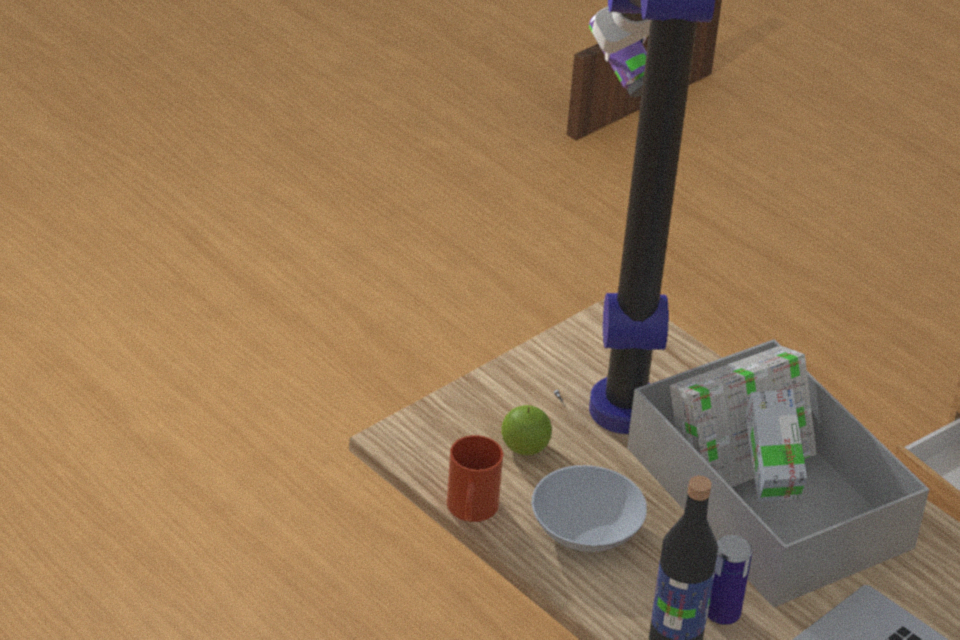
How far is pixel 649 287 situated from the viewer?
3.534m

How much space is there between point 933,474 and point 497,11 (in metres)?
2.272

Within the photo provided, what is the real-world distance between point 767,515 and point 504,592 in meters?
1.151

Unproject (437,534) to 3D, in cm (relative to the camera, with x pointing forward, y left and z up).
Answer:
(473.7, 8.4, -42.5)

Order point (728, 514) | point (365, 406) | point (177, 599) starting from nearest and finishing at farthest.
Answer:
point (728, 514) < point (177, 599) < point (365, 406)

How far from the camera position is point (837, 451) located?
3630 millimetres

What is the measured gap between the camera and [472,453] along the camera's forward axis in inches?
139.22

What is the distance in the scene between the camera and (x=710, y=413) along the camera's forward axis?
11.560 feet

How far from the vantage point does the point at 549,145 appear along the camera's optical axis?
19.030 ft

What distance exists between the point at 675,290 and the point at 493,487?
77.42 inches

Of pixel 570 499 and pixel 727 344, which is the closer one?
pixel 570 499

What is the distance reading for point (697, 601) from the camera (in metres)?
3.263

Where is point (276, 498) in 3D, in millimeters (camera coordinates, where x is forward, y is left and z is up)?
(4790, 408, -358)

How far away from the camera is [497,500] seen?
352.4 centimetres

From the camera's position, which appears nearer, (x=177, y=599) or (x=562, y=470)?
(x=562, y=470)

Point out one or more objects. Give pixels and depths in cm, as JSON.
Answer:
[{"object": "box", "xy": [775, 445], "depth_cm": 345.0}]

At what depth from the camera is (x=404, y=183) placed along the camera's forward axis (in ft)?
18.519

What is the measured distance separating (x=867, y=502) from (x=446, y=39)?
2812mm
